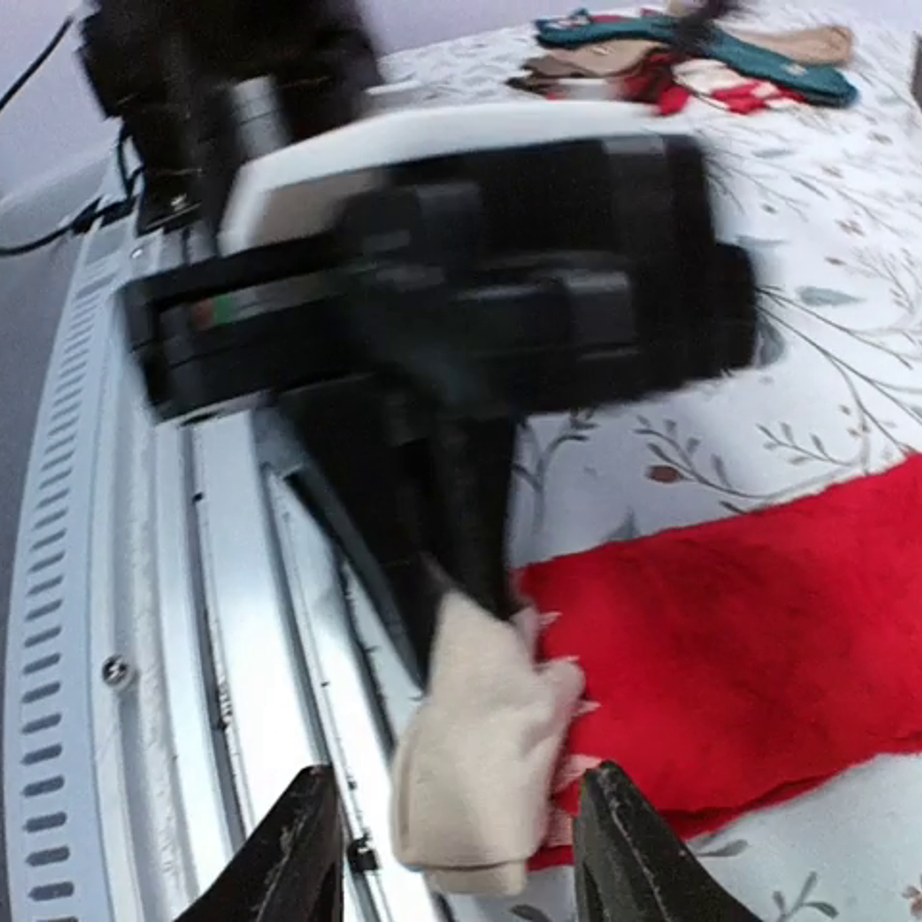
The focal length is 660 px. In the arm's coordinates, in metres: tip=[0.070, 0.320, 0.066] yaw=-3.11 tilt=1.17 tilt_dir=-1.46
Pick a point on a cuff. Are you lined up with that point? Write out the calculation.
Cuff: pixel (477, 878)
Where the gripper would land if it went straight down: (487, 819)
Error right in the image ≈ -0.003 m
Error up in the image ≈ -0.012 m
Image right, in the arm's axes = (cos(yaw), sin(yaw)) = (cos(-3.11), sin(-3.11)) = (-1.000, -0.032)
Image up, in the arm's axes = (-sin(yaw), cos(yaw)) = (0.032, -1.000)
Move = error right × image right + error up × image up = -0.003 × (-1.000, -0.032) + (-0.012) × (0.032, -1.000) = (0.003, 0.012) m
Target = tip + move = (0.070, 0.320) + (0.003, 0.012) = (0.073, 0.332) m
Length of the move = √(0.003² + 0.012²) = 0.012 m
Lined up (within 0.02 m)? 0.012 < 0.02, so yes
